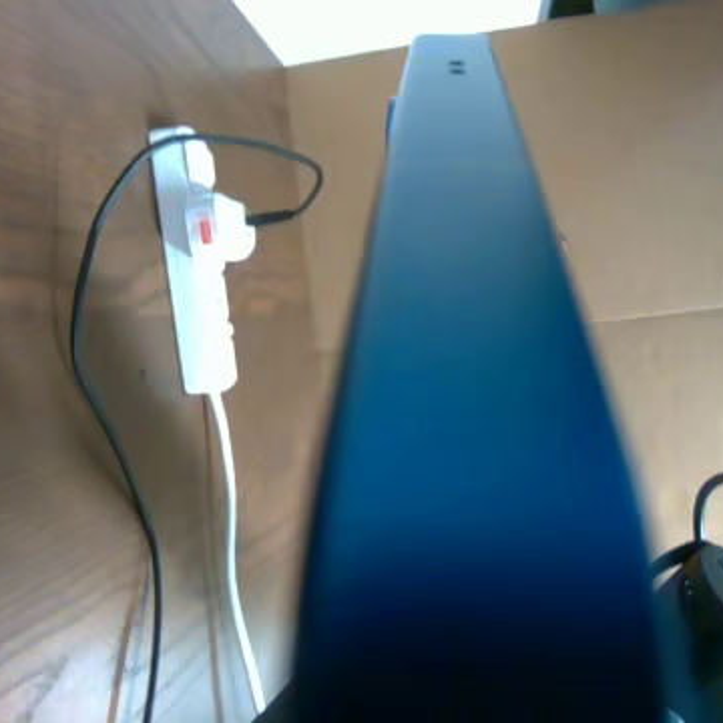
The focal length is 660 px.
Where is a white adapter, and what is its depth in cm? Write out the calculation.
Pixel: (207, 237)
Endpoints: (195, 141), (228, 386)
Apparent size = √((228 - 195)² + (386 - 141)²) = 247 px
Physical size ≈ 20.0 cm
Distance = focal length × physical size / apparent size = 660 × 20.0 / 247 = 53.4 cm
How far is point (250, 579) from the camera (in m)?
0.605
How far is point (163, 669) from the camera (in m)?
0.446
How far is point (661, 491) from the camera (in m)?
0.897
